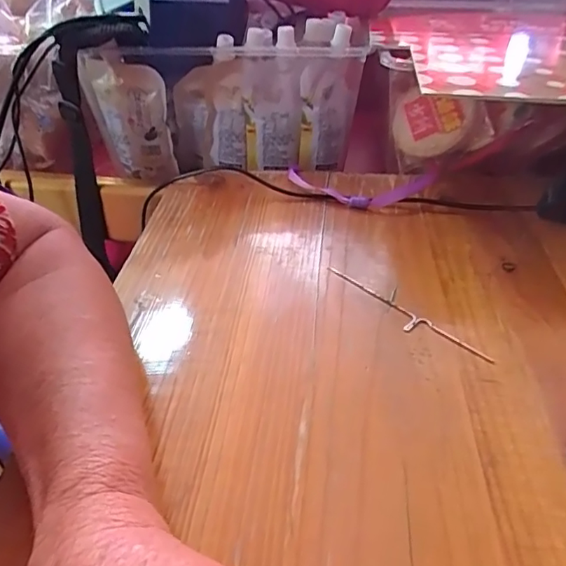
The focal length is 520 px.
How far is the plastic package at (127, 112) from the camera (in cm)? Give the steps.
Endpoints: (107, 43), (163, 181)
True size ≈ 15.0 cm
Size in pixels = √((163 - 107)² + (181 - 43)²) = 149 px
Depth = focal length × true size / size in pixels = 520 × 15.0 / 149 = 52.3 cm
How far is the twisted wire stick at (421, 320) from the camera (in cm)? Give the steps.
Endpoints: (329, 270), (495, 362)
True size ≈ 11.7 cm
Size in pixels = √((495 - 329)² + (362 - 270)²) = 190 px
Depth = focal length × true size / size in pixels = 520 × 11.7 / 190 = 32.0 cm
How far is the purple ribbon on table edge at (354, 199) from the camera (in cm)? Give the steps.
Endpoints: (288, 178), (438, 177)
True size ≈ 12.6 cm
Size in pixels = √((438 - 288)² + (178 - 177)²) = 150 px
Depth = focal length × true size / size in pixels = 520 × 12.6 / 150 = 43.7 cm
